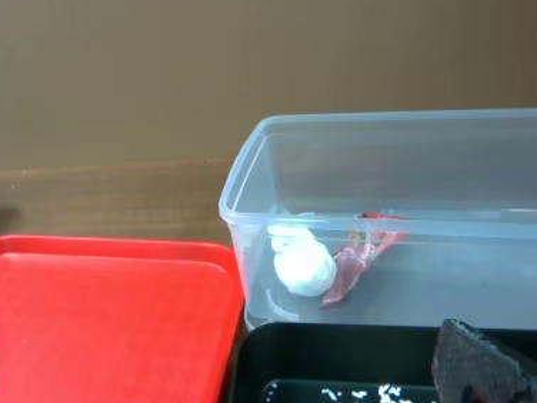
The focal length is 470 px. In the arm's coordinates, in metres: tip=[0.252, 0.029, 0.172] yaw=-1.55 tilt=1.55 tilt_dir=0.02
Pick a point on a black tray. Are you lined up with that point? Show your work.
Black tray: at (363, 355)
Going straight down, the gripper lands: below the image
Gap right in the image ≈ 0.073 m
Gap up in the image ≈ 0.140 m
Image right, in the arm's axes = (cos(yaw), sin(yaw)) = (cos(-1.55), sin(-1.55)) = (0.021, -1.000)
Image up, in the arm's axes = (-sin(yaw), cos(yaw)) = (1.000, 0.021)
Move = gap right × image right + gap up × image up = 0.073 × (0.021, -1.000) + 0.140 × (1.000, 0.021) = (0.142, -0.070) m
Goal = tip + move = (0.252, 0.029) + (0.142, -0.070) = (0.394, -0.041) m
Length of the move = √(0.142² + (-0.070)²) = 0.158 m
Lined up (within 0.02 m)? 0.158 ≥ 0.02, so no
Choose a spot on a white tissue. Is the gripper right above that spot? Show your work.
White tissue: at (303, 262)
Going straight down, the gripper lands: below the image
Gap right in the image ≈ 0.044 m
Gap up in the image ≈ 0.175 m
Image right, in the arm's axes = (cos(yaw), sin(yaw)) = (cos(-1.55), sin(-1.55)) = (0.021, -1.000)
Image up, in the arm's axes = (-sin(yaw), cos(yaw)) = (1.000, 0.021)
Move = gap right × image right + gap up × image up = 0.044 × (0.021, -1.000) + 0.175 × (1.000, 0.021) = (0.176, -0.040) m
Goal = tip + move = (0.252, 0.029) + (0.176, -0.040) = (0.428, -0.011) m
Length of the move = √(0.176² + (-0.040)²) = 0.180 m
Lined up (within 0.02 m)? 0.180 ≥ 0.02, so no
